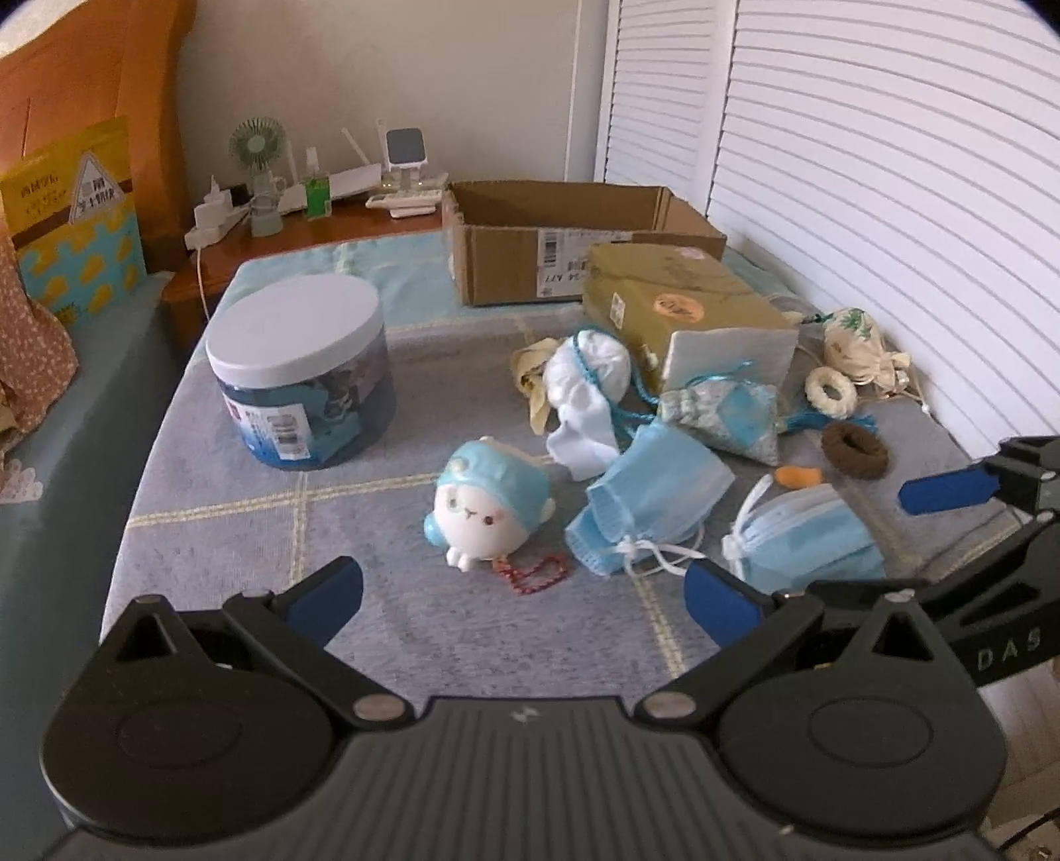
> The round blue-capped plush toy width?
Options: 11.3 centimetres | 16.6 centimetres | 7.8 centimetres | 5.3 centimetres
5.3 centimetres
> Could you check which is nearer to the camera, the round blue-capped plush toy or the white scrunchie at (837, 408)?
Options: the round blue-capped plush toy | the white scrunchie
the round blue-capped plush toy
